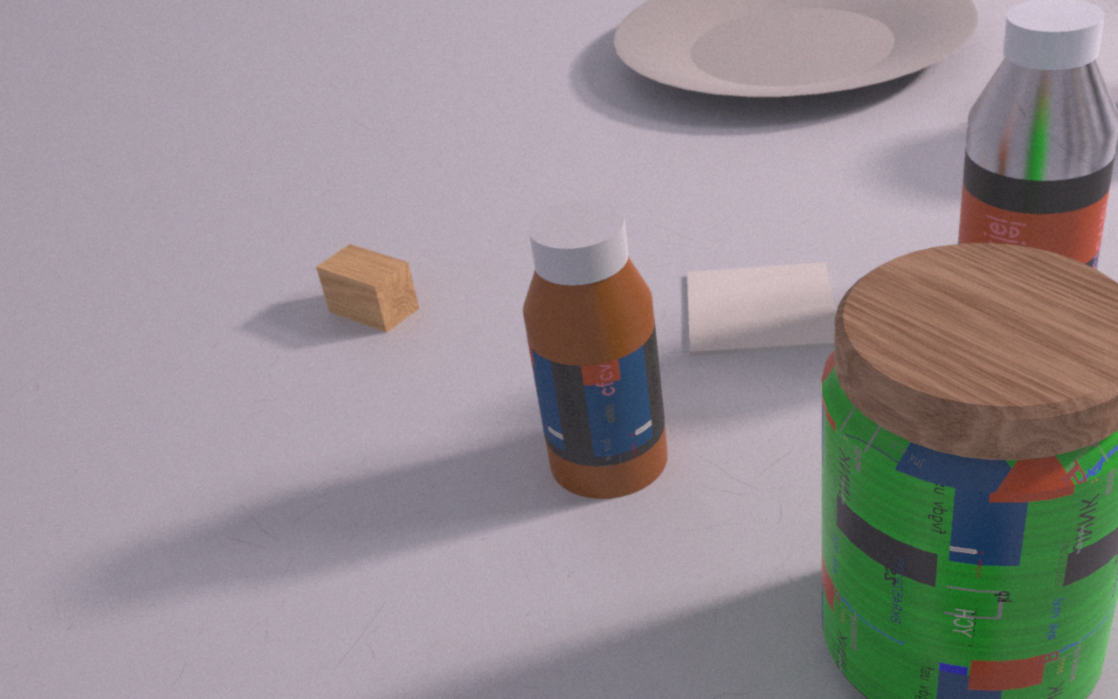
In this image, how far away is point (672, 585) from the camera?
1.200 feet

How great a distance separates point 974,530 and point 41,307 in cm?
45.6

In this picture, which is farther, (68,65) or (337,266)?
(68,65)

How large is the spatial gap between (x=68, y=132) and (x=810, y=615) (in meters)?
0.587

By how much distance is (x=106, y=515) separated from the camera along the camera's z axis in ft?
1.407

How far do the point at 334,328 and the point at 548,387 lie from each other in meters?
0.162

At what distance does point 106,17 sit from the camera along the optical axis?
0.921 m

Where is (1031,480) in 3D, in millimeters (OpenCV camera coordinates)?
(102, 28, 253)

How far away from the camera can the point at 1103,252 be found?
1.583 ft

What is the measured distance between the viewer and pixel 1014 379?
0.252m

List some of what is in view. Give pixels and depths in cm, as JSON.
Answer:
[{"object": "tile", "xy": [760, 309], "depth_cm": 47.8}]

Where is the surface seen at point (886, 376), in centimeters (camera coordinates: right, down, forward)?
(7.2, 0.6, 25.9)

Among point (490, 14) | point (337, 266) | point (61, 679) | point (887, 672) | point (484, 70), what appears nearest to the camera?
point (887, 672)

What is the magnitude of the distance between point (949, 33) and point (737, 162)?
0.527 feet

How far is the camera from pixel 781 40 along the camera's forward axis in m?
0.698

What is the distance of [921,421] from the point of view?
25.5cm

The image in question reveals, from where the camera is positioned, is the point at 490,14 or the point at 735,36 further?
the point at 490,14

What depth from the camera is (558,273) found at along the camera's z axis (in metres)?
0.358
